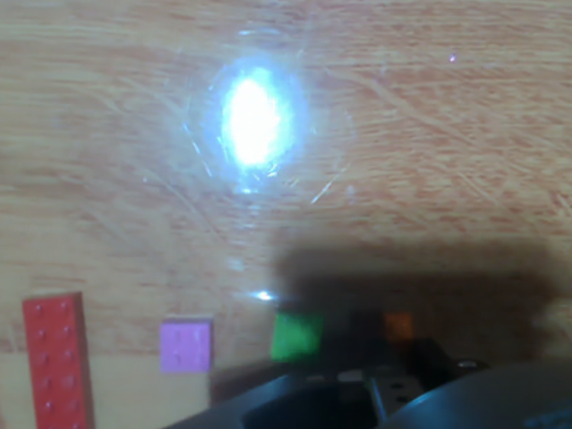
Input: Checking: how far is point (13, 68) from point (551, 13), in cm? Answer in JSON.
Output: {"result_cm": 18.1}
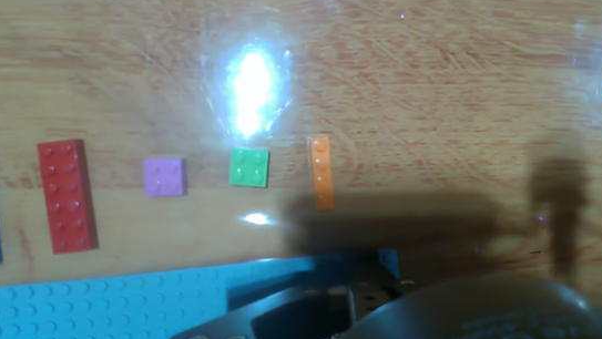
Input: Checking: how far is point (238, 276) from point (590, 124), in cm? Answer in JSON.
Output: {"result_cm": 17.4}
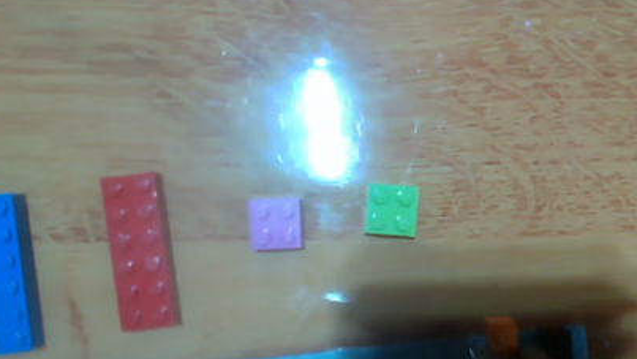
Input: Checking: how far is point (474, 282) from point (41, 279), in cm? Answer in JSON.
Output: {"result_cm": 13.9}
